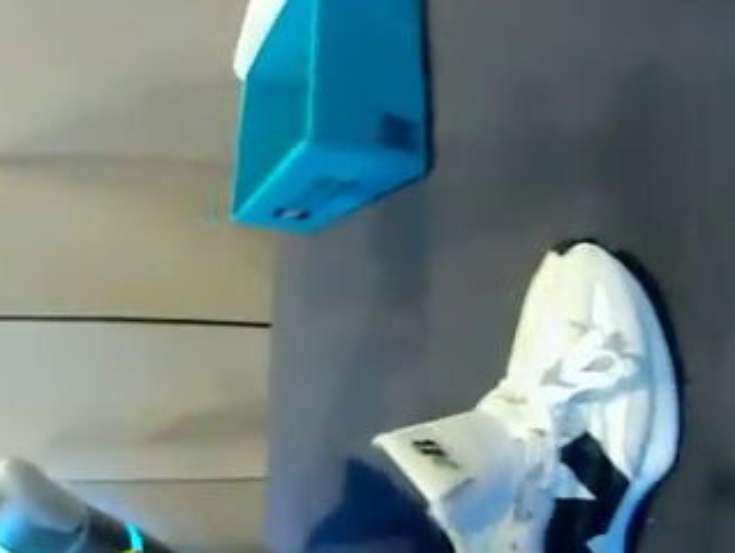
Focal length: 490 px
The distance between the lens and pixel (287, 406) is 89.7 cm.
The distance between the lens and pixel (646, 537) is 24.3 cm.
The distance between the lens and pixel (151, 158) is 186.3 cm.
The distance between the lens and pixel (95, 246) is 159.1 cm.
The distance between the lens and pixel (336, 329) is 71.7 cm.
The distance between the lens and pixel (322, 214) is 72.2 cm.
